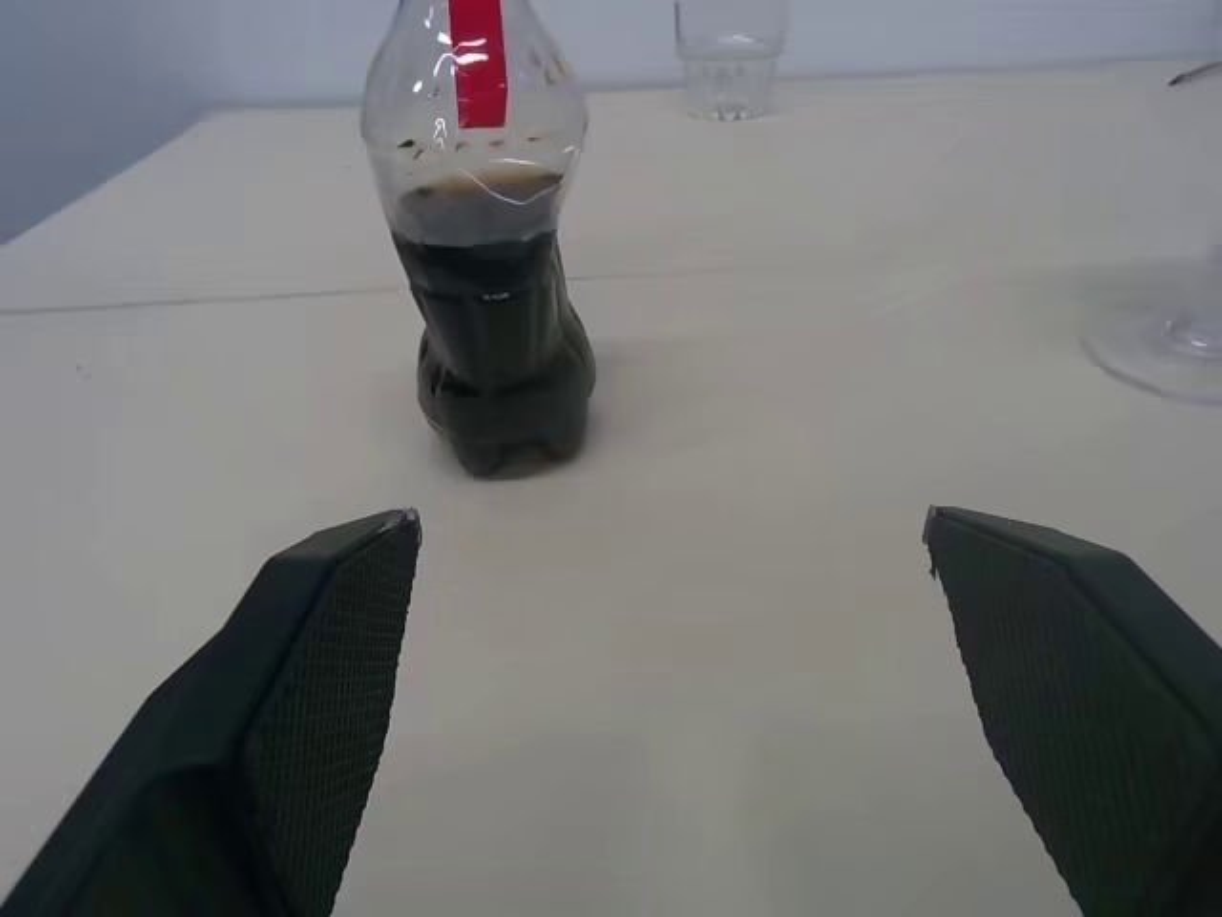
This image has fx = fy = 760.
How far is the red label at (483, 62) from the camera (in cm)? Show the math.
Real span ≈ 1.1 cm
Edge pixels: (455, 65), (505, 61)
Span in the image = sqrt((505 - 455)^2 + (65 - 61)^2) = 50 px
Depth = focal length * real span / span in the image = 760 * 1.1 / 50 = 16.7 cm
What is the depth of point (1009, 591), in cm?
8.3
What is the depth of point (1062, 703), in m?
0.072
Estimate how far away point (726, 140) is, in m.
0.511
